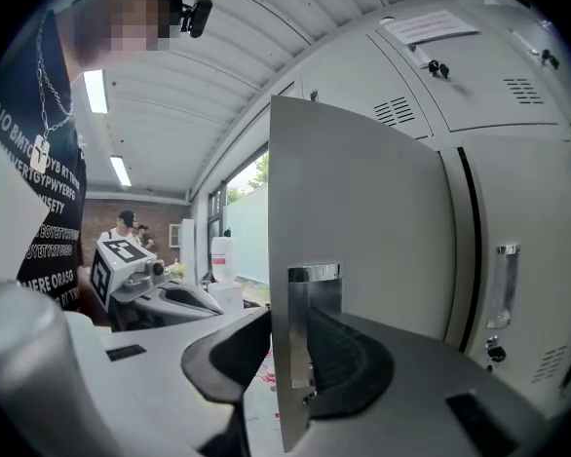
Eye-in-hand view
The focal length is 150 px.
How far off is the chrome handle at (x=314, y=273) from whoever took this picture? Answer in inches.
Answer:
It's roughly 3.8 inches from the lens.
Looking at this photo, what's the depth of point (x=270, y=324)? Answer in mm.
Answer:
It's 94 millimeters away.
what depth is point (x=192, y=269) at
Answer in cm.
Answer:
I'd estimate 306.5 centimeters.
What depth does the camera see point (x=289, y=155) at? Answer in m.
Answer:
Roughly 0.105 meters from the viewpoint.
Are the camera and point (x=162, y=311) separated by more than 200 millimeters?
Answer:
nope
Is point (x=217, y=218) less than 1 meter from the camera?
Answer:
nope
